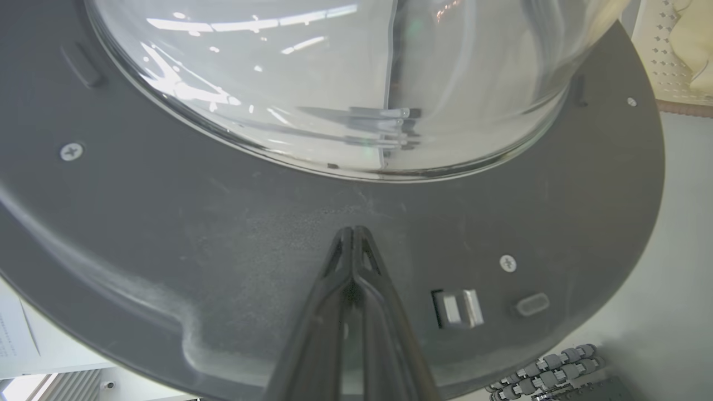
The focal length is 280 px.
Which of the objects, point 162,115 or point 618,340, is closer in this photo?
point 162,115

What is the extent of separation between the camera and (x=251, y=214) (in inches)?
4.82

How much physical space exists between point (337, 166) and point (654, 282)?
52.0 centimetres

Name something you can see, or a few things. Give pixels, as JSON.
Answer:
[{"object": "glass bowl", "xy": [335, 67]}, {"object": "metal latch", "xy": [457, 307]}]

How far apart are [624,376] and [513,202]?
492 millimetres

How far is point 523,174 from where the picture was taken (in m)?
0.158

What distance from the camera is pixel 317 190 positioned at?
0.135 m

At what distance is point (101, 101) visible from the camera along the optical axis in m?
0.129

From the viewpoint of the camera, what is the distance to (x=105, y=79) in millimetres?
134

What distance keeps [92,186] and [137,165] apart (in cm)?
1.8

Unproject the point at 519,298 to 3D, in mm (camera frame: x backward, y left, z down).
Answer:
(-127, -77, 47)

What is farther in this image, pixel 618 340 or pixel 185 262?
pixel 618 340

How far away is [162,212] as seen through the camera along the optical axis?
4.52 inches

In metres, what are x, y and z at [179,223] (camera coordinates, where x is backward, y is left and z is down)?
(-0.114, 0.073, 0.011)

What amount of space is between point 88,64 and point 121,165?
6.2cm

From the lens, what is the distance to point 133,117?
13.1 cm

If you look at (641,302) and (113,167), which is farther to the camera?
(641,302)

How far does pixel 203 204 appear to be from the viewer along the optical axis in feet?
0.394
